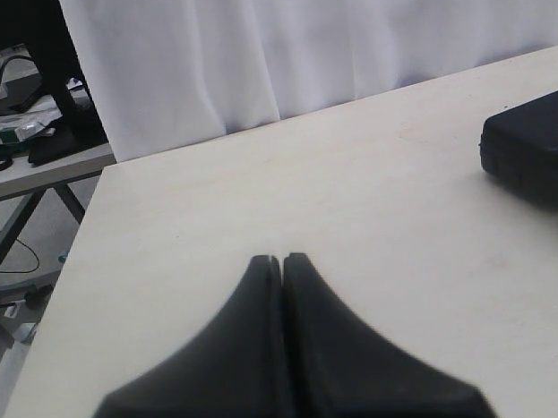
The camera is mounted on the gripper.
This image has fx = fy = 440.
Question: Does the point at <40, 95> or the point at <244, 62> sit farther from the camera?
[A] the point at <40, 95>
[B] the point at <244, 62>
Answer: A

Question: Can you tell how far the point at <376, 86> is from the camera?
[A] 118.2 centimetres
[B] 39.3 centimetres
[C] 68.2 centimetres
Answer: C

Question: From this vantage point, how far off is the point at <412, 334>?
[A] 16.3 centimetres
[B] 33.0 centimetres
Answer: B

Question: which is deeper the point at <159, 394> or the point at <168, 228>
[A] the point at <159, 394>
[B] the point at <168, 228>
Answer: B

Question: What's the distance from my viewpoint to the point at <443, 296>?
[A] 10.3 centimetres
[B] 19.0 centimetres
[C] 35.0 centimetres
[D] 5.6 centimetres
Answer: C

